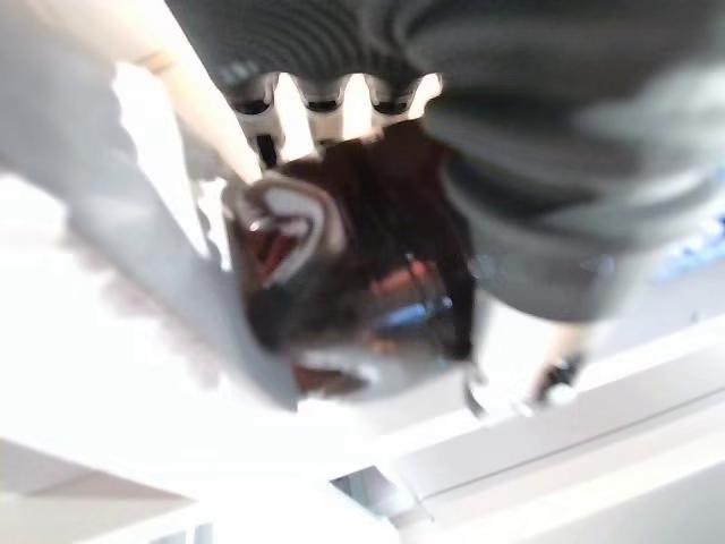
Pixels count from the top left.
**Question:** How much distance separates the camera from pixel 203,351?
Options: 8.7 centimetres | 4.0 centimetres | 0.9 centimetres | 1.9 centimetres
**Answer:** 8.7 centimetres

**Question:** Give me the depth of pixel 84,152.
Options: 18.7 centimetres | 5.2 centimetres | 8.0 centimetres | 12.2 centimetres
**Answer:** 8.0 centimetres

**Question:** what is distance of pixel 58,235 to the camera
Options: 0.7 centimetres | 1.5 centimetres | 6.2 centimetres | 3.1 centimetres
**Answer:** 6.2 centimetres

